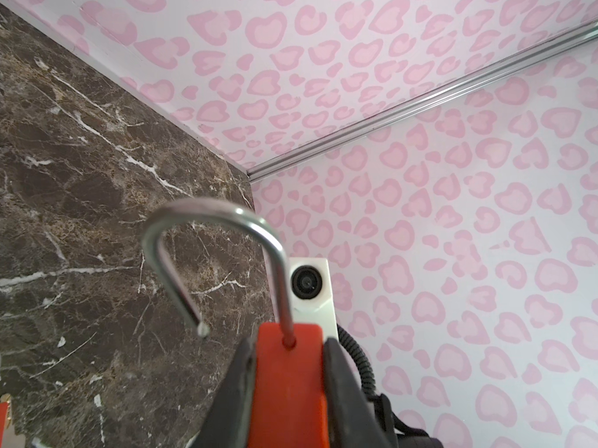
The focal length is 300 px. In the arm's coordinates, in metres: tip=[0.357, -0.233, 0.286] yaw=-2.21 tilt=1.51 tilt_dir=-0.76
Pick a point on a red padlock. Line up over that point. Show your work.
Red padlock: pixel (289, 383)
Going straight down, the gripper lands at: (283, 357)
Offset right in the picture ≈ -0.008 m (as if seen from straight overhead; perspective puts the point's pixel right of the landing spot)
Offset up in the picture ≈ -0.012 m
Picture right, in the arm's axes = (cos(yaw), sin(yaw)) = (cos(-2.21), sin(-2.21)) = (-0.597, -0.803)
Picture up, in the arm's axes = (-sin(yaw), cos(yaw)) = (0.803, -0.597)
Move = offset right × picture right + offset up × picture up = -0.008 × (-0.597, -0.803) + (-0.012) × (0.803, -0.597) = (-0.005, 0.014) m
Target = tip + move = (0.357, -0.233) + (-0.005, 0.014) = (0.352, -0.219) m
Length of the move = √((-0.005)² + 0.014²) = 0.015 m
Lined up before moving (within 0.02 m)? 0.015 < 0.02, so yes
